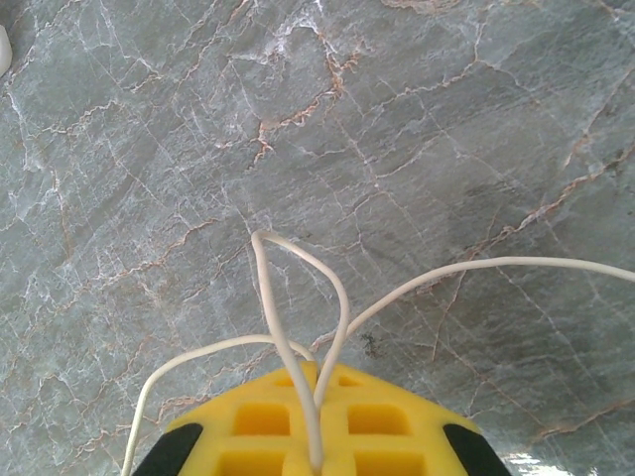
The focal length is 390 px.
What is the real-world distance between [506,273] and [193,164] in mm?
109

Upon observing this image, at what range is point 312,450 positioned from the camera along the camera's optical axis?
0.057 meters

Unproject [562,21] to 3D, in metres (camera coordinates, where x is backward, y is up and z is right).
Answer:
(-0.095, 0.053, 0.059)

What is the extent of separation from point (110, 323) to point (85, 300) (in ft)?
0.057

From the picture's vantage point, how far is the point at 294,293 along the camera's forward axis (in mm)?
126

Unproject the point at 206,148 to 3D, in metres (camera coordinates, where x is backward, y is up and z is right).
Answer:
(-0.139, 0.031, -0.041)

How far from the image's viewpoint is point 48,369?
178mm

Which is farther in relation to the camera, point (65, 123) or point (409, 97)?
point (65, 123)

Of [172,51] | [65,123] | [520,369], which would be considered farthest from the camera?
[65,123]

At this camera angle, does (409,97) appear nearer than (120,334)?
Yes

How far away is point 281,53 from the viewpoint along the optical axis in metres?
0.126

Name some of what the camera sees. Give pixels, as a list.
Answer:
- white cable (270, 297)

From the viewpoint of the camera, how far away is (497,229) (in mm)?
102

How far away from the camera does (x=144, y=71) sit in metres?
0.150

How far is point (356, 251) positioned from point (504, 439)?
64mm

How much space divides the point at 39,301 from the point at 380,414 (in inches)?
7.05

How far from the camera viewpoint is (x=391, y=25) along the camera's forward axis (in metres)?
0.111

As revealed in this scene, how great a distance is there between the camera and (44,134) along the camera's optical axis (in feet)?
0.574
